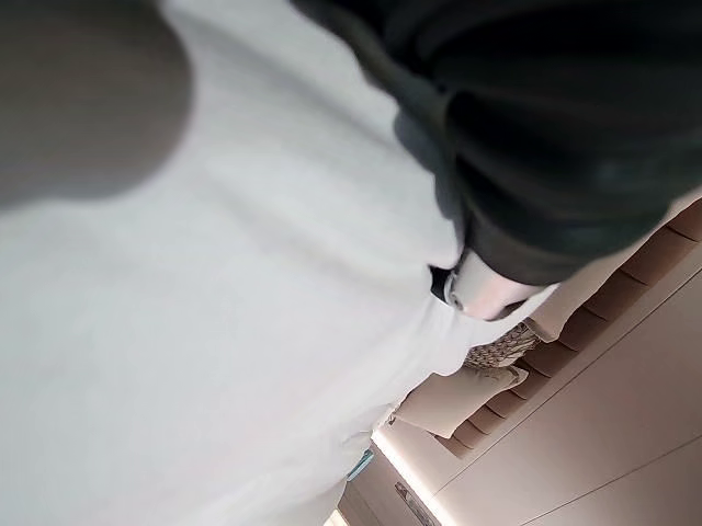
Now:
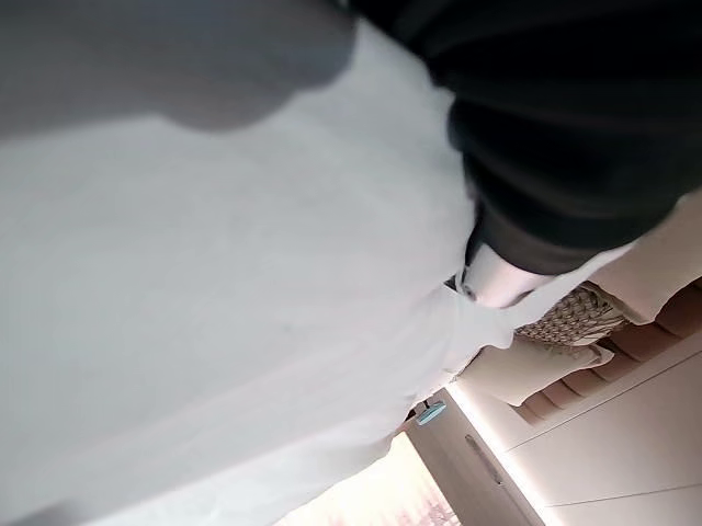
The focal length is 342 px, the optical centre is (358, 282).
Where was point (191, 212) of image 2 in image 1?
out of view
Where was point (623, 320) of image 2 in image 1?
[535, 339]
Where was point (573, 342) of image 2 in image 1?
[498, 363]
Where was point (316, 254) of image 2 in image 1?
out of view
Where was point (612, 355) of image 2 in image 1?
[527, 374]
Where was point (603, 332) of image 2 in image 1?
[521, 352]
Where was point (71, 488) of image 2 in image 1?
out of view
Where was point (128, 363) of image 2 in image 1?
out of view
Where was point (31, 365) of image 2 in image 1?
out of view
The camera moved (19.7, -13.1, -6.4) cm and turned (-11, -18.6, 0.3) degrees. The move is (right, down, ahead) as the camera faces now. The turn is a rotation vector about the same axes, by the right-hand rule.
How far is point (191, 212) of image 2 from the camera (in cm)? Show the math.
Match in image 1: out of view, so can't triangulate
Depth by eye ≈ 8.1 cm
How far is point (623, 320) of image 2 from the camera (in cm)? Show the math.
Match in image 1: (535, 339)
Lens distortion: small
With the camera's turn undone = (535, 339) rotated by (11, 18.6, -0.3) degrees = (707, 277)
Disparity in x = 707 − 623 = 84 px
Pixels from centre = 707 − 358 = 349 px
Depth = (focal length × move right − pixels from centre × move ahead) ÷ disparity = (342 × 19.7 − 349 × (-6.4)) ÷ 84 = (6737.4 − (-2233.6)) ÷ 84 = 8971 ÷ 84 = 106.8 cm
